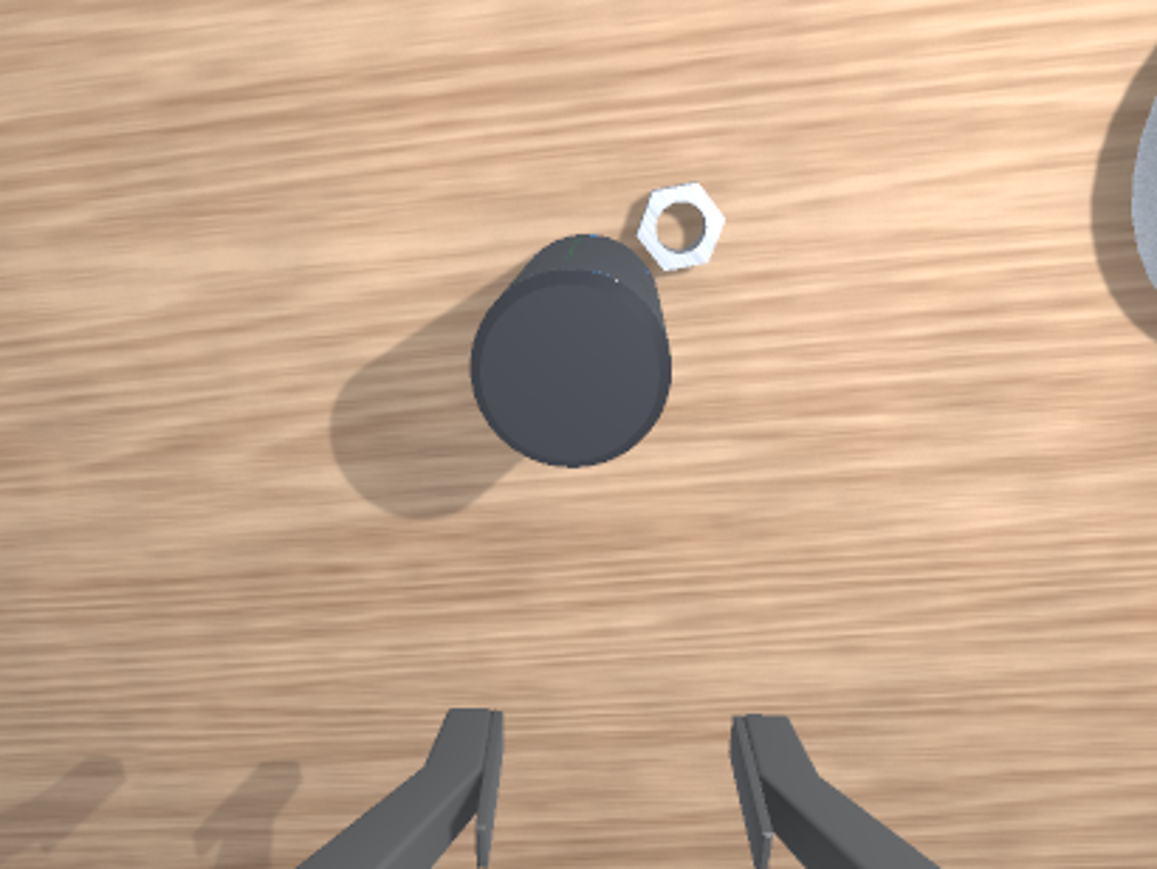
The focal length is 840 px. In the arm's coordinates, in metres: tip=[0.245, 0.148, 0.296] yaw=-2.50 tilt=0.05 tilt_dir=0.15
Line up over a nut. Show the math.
Nut: at (701, 244)
Going straight down, the gripper lands at: (622, 389)
Error right in the image ≈ 0.031 m
Error up in the image ≈ 0.068 m
Image right, in the arm's axes = (cos(yaw), sin(yaw)) = (cos(-2.50), sin(-2.50)) = (-0.801, -0.598)
Image up, in the arm's axes = (-sin(yaw), cos(yaw)) = (0.598, -0.801)
Move = error right × image right + error up × image up = 0.031 × (-0.801, -0.598) + 0.068 × (0.598, -0.801) = (0.016, -0.073) m
Target = tip + move = (0.245, 0.148) + (0.016, -0.073) = (0.261, 0.075) m
Distance to move = √(0.016² + (-0.073)²) = 0.075 m
Lined up before moving (within 0.02 m)? 0.075 ≥ 0.02, so no
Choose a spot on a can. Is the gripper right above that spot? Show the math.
Can: at (574, 354)
Going straight down, the gripper lands at: (622, 389)
Error right in the image ≈ -0.016 m
Error up in the image ≈ 0.044 m
Image right, in the arm's axes = (cos(yaw), sin(yaw)) = (cos(-2.50), sin(-2.50)) = (-0.801, -0.598)
Image up, in the arm's axes = (-sin(yaw), cos(yaw)) = (0.598, -0.801)
Move = error right × image right + error up × image up = -0.016 × (-0.801, -0.598) + 0.044 × (0.598, -0.801) = (0.039, -0.026) m
Target = tip + move = (0.245, 0.148) + (0.039, -0.026) = (0.284, 0.122) m
Distance to move = √(0.039² + (-0.026)²) = 0.047 m
Lined up (within 0.02 m)? 0.047 ≥ 0.02, so no
